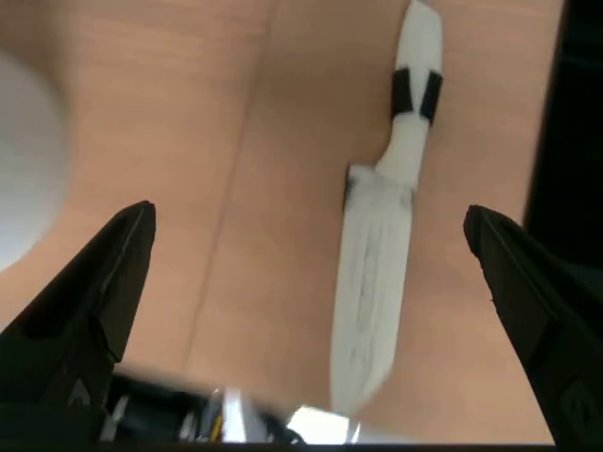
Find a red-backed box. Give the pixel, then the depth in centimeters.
not in the image

The surface at (206, 252) to the surface at (452, 371), how far?
19.3 cm

Work out how far the surface at (275, 101) is from the knife located at (386, 251).
13.8 cm

